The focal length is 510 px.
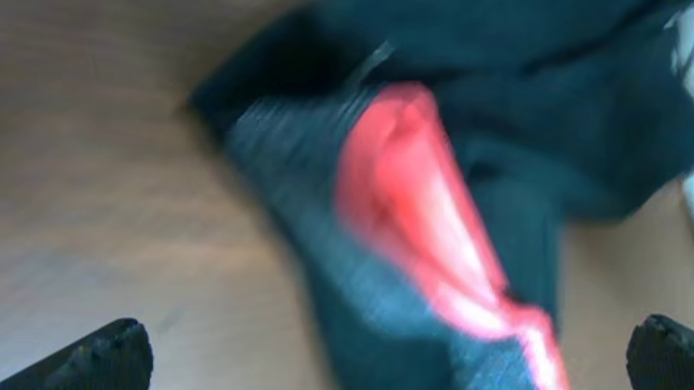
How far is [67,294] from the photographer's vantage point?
0.185m

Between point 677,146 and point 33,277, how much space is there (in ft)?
1.426

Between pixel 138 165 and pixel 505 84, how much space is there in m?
0.208

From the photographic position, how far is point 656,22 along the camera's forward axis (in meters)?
0.391

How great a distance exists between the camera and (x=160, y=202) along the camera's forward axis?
20.3cm

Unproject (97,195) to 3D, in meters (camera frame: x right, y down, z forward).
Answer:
(-0.089, 0.000, 0.191)

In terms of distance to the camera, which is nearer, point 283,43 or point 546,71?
point 283,43

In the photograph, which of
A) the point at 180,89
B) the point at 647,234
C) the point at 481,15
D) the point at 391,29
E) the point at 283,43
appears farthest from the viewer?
the point at 647,234

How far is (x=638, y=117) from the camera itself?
0.372 metres

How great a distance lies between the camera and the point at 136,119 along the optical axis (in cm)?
20.0

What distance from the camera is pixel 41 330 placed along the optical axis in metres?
0.181

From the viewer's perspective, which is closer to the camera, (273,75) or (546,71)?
(273,75)

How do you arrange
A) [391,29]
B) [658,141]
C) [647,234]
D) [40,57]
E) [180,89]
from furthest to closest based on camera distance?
[647,234] → [658,141] → [391,29] → [180,89] → [40,57]

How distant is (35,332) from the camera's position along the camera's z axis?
18.0 centimetres

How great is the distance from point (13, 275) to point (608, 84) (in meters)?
0.367

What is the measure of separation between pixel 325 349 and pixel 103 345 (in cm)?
16.2

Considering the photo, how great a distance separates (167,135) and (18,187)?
5.2cm

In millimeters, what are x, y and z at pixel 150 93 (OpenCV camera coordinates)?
(-75, -39, 203)

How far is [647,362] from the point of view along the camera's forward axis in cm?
8.8

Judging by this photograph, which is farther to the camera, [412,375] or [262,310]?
[412,375]

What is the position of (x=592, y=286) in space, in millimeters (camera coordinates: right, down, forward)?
(180, 67, 364)

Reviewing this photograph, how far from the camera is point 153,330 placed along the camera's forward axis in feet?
0.655

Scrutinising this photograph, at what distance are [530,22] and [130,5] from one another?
0.809 feet
